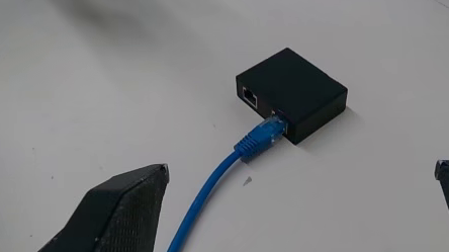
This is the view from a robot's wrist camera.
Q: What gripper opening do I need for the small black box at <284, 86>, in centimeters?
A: Close to 5.7 cm.
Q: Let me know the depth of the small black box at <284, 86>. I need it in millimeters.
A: The small black box at <284, 86> sits about 241 mm away.
